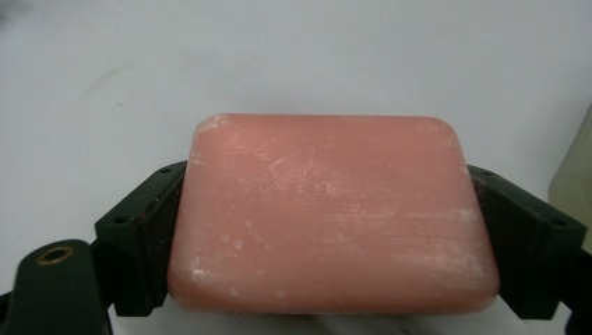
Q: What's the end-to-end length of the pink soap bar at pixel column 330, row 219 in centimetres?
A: About 7.0 cm
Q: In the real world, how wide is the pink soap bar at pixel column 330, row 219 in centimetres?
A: About 4.7 cm
